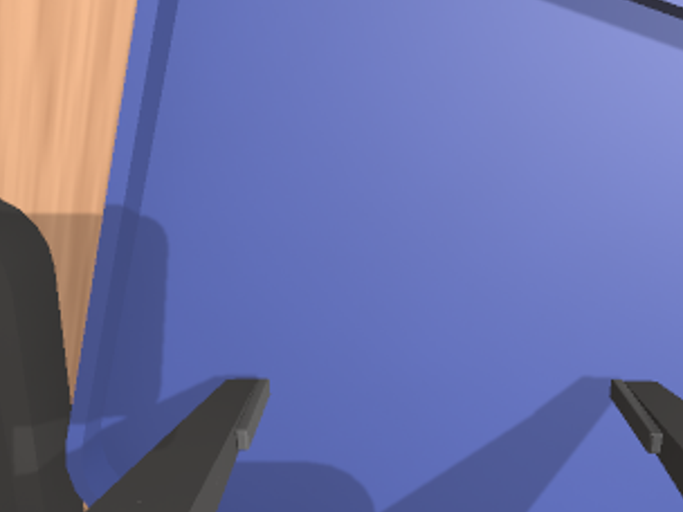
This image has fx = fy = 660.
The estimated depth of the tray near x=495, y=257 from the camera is 14.4 cm.
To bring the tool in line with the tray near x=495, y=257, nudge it right.
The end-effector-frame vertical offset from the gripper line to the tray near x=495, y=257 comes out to 2.7 cm up.
